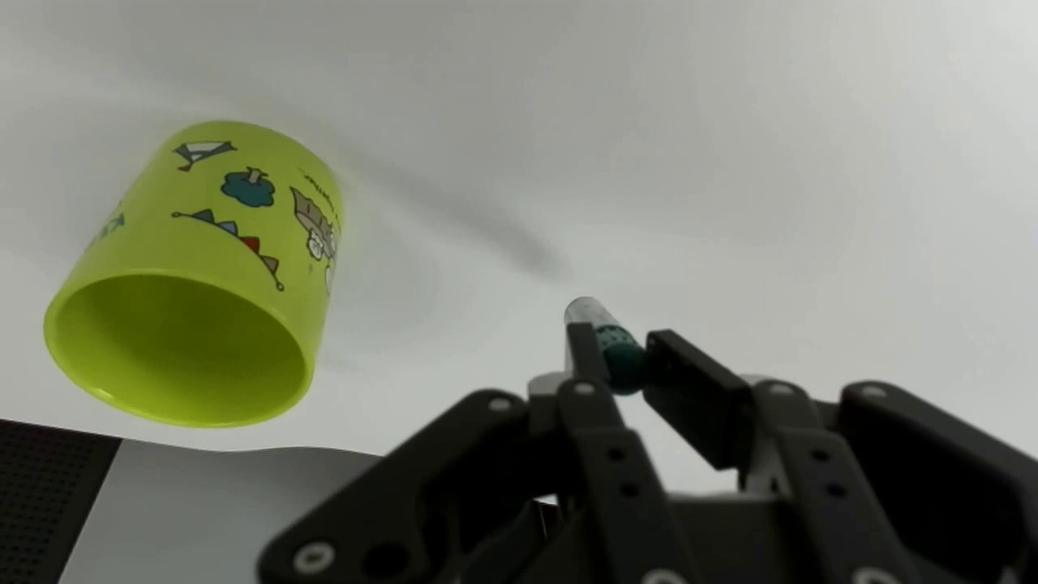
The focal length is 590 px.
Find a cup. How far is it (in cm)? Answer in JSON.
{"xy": [242, 226], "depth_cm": 20.7}
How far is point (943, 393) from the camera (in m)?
0.44
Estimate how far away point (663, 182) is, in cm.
28.6
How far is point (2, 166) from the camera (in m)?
0.25
